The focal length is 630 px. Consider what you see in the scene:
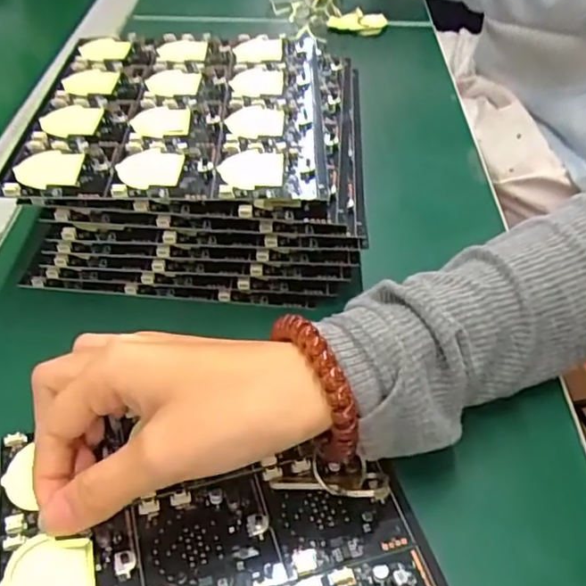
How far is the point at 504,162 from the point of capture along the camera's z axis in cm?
72.6

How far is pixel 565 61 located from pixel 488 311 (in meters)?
0.621

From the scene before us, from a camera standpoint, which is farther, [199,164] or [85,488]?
[199,164]

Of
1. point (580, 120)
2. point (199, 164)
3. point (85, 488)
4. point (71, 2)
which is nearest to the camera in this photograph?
point (85, 488)

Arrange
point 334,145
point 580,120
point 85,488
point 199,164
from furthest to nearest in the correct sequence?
point 580,120 > point 334,145 > point 199,164 > point 85,488

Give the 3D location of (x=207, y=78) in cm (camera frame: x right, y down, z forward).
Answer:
(-5.2, -13.1, 38.4)

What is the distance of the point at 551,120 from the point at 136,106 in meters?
0.540

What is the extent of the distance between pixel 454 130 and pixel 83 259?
294 millimetres

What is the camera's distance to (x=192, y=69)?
15.52 inches

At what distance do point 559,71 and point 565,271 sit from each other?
56.7cm

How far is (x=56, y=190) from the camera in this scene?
0.296 meters

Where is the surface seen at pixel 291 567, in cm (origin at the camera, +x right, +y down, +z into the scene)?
(-0.1, 10.1, 23.2)

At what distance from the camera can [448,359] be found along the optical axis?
23.6cm

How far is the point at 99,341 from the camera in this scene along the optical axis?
0.851 feet

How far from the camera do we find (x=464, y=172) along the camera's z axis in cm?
42.5

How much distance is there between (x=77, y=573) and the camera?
0.226m

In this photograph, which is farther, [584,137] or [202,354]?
[584,137]

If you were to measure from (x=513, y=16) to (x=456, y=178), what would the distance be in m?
0.289

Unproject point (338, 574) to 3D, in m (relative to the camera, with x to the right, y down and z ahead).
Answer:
(0.017, 0.103, 0.230)

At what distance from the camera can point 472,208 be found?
402 millimetres

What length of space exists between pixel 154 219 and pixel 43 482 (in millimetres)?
131

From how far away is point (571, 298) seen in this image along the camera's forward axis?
275mm

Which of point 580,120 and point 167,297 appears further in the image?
point 580,120
